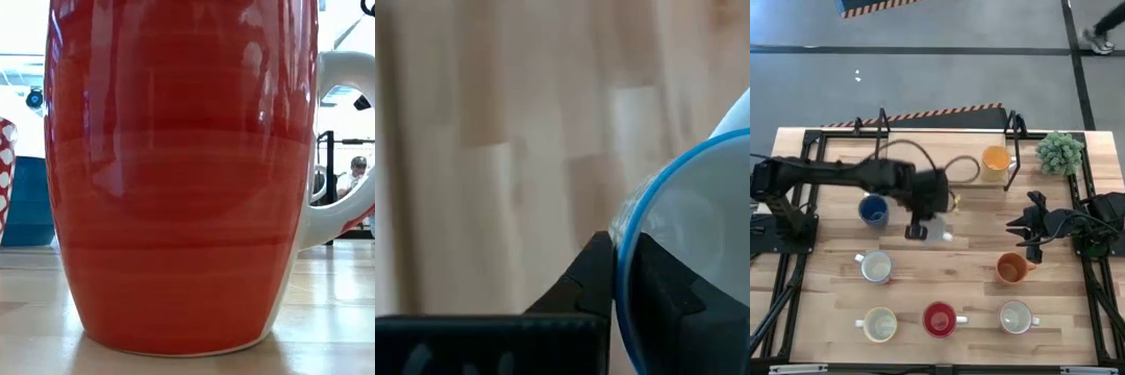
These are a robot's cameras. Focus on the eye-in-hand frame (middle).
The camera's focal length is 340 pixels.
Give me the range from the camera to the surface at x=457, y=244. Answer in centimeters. 27.4 cm
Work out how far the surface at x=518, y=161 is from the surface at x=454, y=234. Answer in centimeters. 7.7 cm
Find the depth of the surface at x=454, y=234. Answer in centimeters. 27.5 cm
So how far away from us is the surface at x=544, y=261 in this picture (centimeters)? 26.4 cm
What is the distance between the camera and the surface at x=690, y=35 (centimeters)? 26.2 cm
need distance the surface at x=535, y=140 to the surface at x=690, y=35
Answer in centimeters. 15.0 cm
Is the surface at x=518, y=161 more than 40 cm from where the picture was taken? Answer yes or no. no
